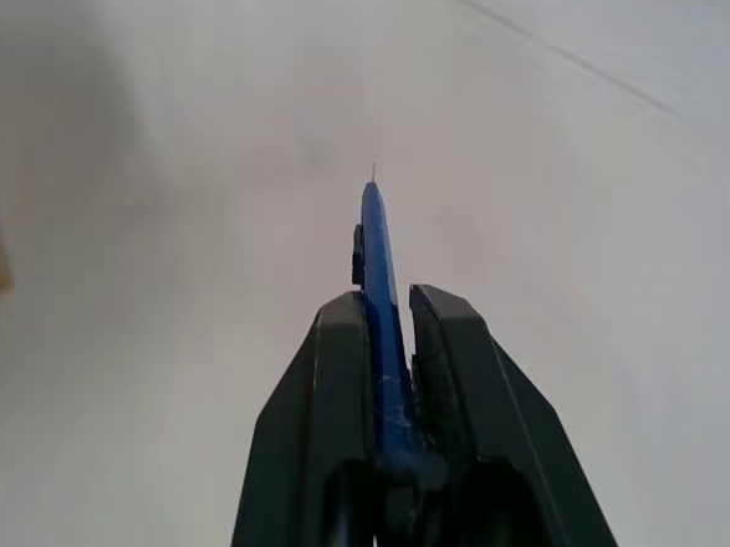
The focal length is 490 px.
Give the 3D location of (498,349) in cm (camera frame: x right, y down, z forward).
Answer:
(1.9, 1.1, 7.2)

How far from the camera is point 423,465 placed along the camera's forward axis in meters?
0.062

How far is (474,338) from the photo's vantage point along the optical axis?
0.238ft

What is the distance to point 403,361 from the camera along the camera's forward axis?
78 millimetres

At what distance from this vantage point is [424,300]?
0.084 metres

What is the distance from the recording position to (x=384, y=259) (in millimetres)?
100

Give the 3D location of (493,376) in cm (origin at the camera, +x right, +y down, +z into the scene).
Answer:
(1.7, 1.4, 6.7)

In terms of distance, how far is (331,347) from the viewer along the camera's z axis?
0.071 m

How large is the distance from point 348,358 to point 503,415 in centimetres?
2.2

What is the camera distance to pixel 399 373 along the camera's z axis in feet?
0.242

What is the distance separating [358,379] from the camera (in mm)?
66

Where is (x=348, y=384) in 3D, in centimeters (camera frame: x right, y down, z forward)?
(-0.2, 1.5, 6.5)

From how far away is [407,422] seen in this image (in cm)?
6.8
